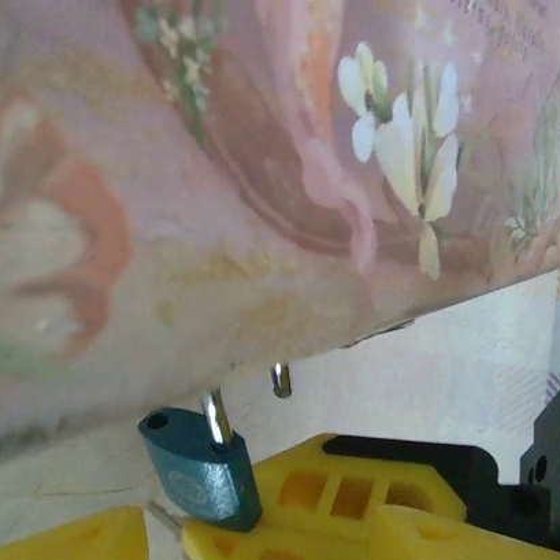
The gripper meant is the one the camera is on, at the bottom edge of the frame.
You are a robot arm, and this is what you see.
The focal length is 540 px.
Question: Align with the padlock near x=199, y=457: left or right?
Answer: Left

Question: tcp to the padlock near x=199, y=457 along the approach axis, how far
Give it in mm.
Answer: About 16mm

